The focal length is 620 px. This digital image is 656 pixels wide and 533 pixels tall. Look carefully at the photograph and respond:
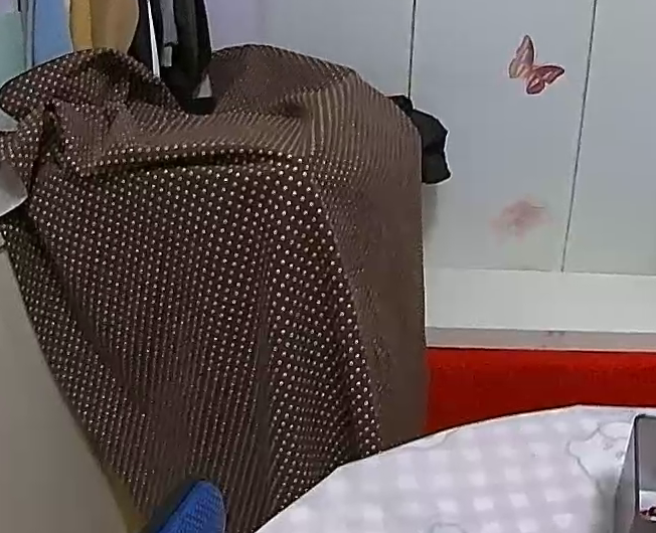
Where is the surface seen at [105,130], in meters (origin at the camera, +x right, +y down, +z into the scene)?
(-0.306, -0.182, 0.783)

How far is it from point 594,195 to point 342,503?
1.181m

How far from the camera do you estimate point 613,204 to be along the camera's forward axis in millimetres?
1340

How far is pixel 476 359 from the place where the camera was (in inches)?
46.52

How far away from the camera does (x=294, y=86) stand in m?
1.082

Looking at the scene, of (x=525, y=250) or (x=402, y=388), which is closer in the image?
(x=402, y=388)

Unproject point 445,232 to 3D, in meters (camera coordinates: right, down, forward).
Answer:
(0.277, -0.081, 1.456)

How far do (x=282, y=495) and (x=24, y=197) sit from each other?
0.528 m

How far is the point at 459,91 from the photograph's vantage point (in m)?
1.319

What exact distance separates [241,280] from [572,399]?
783mm

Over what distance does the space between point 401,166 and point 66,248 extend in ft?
1.683

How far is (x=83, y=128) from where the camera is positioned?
0.789m

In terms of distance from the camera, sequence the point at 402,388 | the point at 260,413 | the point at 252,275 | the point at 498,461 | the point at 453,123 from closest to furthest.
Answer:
the point at 498,461, the point at 252,275, the point at 260,413, the point at 402,388, the point at 453,123

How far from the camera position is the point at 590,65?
4.043 ft

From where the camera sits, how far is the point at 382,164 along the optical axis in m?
0.884

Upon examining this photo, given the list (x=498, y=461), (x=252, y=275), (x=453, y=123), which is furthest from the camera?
(x=453, y=123)

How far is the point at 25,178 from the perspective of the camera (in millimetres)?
760

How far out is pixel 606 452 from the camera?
0.400 meters

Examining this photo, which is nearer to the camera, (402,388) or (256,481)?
(256,481)

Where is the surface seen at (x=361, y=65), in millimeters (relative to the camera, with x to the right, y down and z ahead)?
(62, -449, 1340)

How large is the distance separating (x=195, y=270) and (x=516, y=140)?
34.65 inches

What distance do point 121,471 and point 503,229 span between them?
995 millimetres

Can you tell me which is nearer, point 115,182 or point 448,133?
point 115,182
